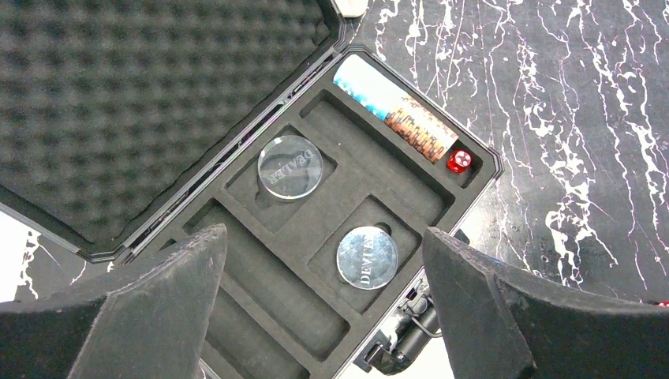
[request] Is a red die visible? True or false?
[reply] true
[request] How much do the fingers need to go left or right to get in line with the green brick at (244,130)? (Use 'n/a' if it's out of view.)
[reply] n/a
